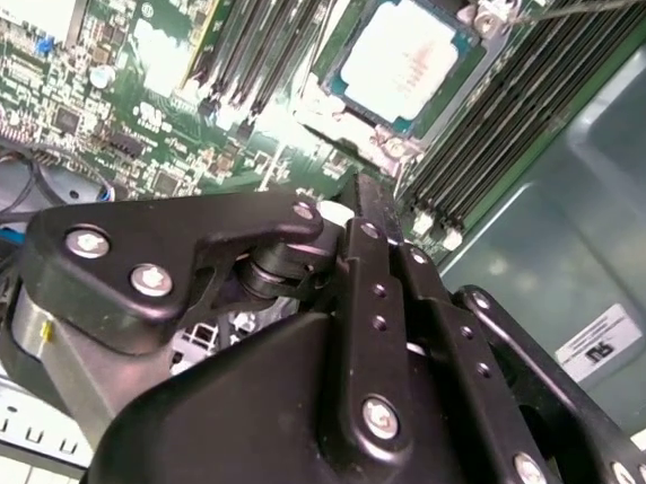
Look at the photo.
Prompt: Which is farther from the spot the photo was taken from, the spot at pixel 409,16 or the spot at pixel 37,300?
Response: The spot at pixel 409,16 is the more distant one.

Prompt: Which is farther from the spot the photo was taken from, the spot at pixel 633,469 or the cpu located at 406,58?
Response: The cpu located at 406,58 is the more distant one.

Prompt: Which is farther from the spot the photo was taken from, the spot at pixel 439,47 or the spot at pixel 70,98?
Response: The spot at pixel 70,98 is the more distant one.

Prompt: Which is farther from the spot the photo was taken from, the spot at pixel 261,201 or the spot at pixel 269,41?
Response: The spot at pixel 269,41 is the more distant one.

Prompt: dist the spot at pixel 439,47 to the cpu located at 406,58, in mm?
Response: About 16 millimetres, straight-line.

Prompt: how far between the spot at pixel 409,16 and the spot at pixel 633,469
(in mm)
Response: About 180 millimetres, straight-line.

Prompt: Kindly provide the distance between the spot at pixel 37,300 and the spot at pixel 261,201. (in mm)
Response: Best guess: 55 millimetres.

Prompt: The spot at pixel 269,41 to the spot at pixel 70,98, how far, in mm?
Response: The distance is about 109 millimetres.

